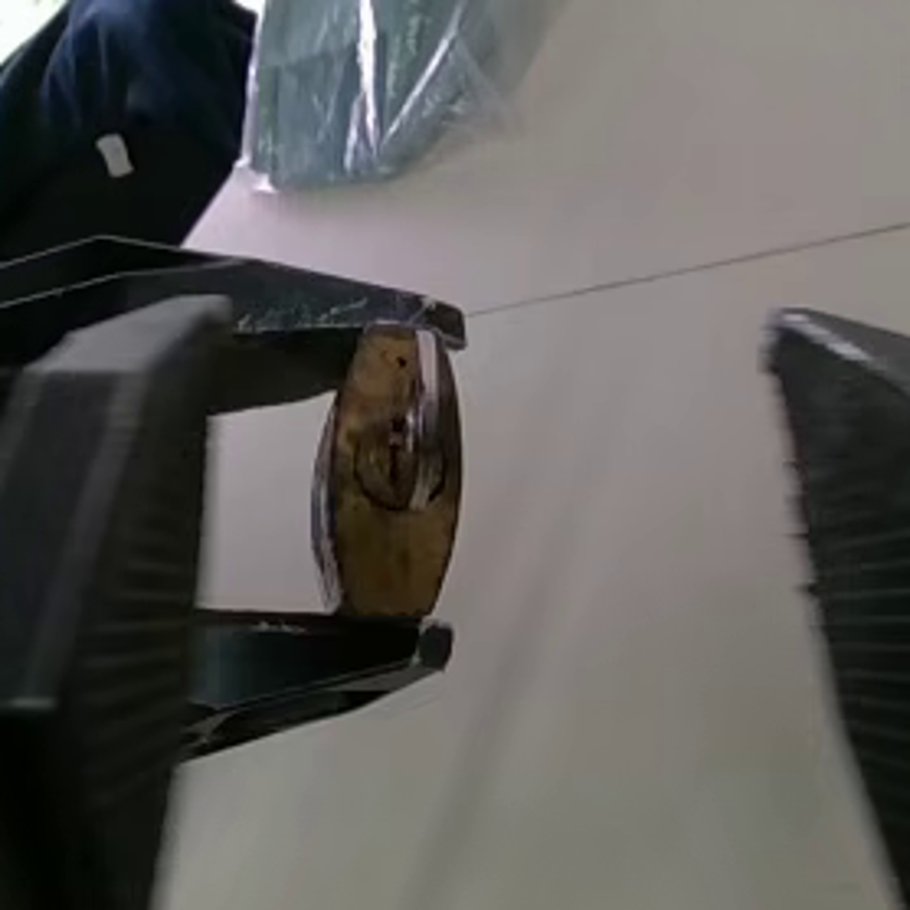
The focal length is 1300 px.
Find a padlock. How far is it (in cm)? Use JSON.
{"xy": [391, 469], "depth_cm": 12.7}
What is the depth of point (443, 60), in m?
0.556
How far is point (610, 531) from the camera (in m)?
0.304
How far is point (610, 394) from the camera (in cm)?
34.1
